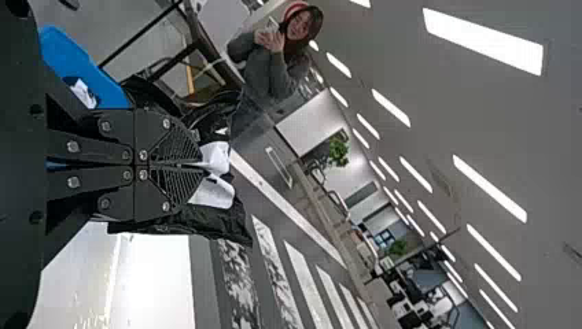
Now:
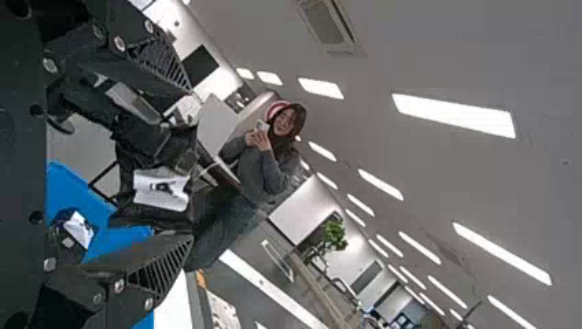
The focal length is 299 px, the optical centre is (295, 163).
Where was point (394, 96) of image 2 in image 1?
[425, 11]
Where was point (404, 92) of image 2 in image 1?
[436, 8]
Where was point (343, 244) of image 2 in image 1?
[344, 162]
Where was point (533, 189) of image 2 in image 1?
[540, 132]
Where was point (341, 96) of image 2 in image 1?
[367, 4]
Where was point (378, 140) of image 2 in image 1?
[397, 60]
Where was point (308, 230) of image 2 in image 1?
[313, 144]
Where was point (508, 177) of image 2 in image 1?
[519, 117]
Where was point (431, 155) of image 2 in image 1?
[449, 84]
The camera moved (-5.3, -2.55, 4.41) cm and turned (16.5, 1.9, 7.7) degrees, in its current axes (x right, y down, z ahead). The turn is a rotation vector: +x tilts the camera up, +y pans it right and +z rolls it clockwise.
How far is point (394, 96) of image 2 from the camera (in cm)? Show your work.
In image 1: (425, 11)
Lens distortion: small
Corrected for the turn = (425, 11) rotated by (-16.5, -1.9, -7.7) degrees = (388, 96)
Parallax in x = 388 - 394 = -6 px, too small to triangulate
Estimated depth ≈ 312.4 cm
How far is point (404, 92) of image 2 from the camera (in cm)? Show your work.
In image 1: (436, 8)
Lens distortion: small
Corrected for the turn = (436, 8) rotated by (-16.5, -1.9, -7.7) degrees = (396, 92)
Parallax in x = 396 - 404 = -8 px, too small to triangulate
Estimated depth ≈ 295.9 cm
